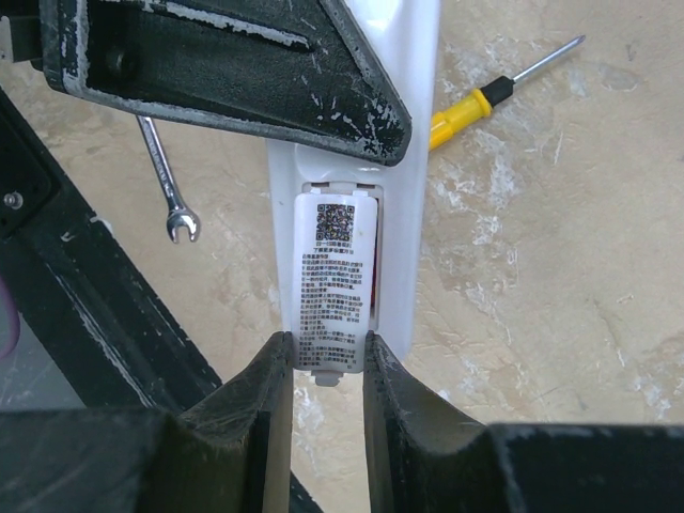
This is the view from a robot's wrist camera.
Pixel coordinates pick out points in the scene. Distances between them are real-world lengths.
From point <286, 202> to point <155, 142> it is 238 mm.
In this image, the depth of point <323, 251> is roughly 141 mm.
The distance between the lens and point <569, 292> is 292 mm.
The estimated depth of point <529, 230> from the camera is 295 mm.
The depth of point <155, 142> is 337 mm.
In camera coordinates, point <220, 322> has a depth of 338 mm.
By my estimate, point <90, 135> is 350 mm from the camera.
